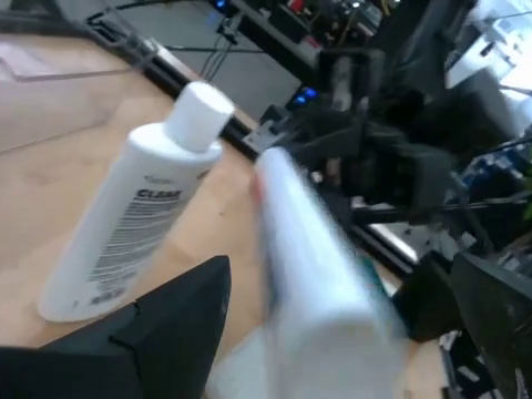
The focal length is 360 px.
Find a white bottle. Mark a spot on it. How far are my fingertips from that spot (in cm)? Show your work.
Where the fingertips would meet: at (338, 265), depth ≈ 11.0 cm
White bottle: at (171, 153), depth ≈ 18.5 cm
Ahead = object depth - fingertip depth = 18.5 - 11.0 = 7.5 cm
Right of the fingertips ≈ -8.0 cm
Down from the fingertips ≈ -4.5 cm
Total distance = √(ahead² + right² + down²) = √(7.5² + (-8.0)² + (-4.5)²) = 11.9 cm
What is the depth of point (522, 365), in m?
0.077
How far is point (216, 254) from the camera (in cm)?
38.4
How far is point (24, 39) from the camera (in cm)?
44.1
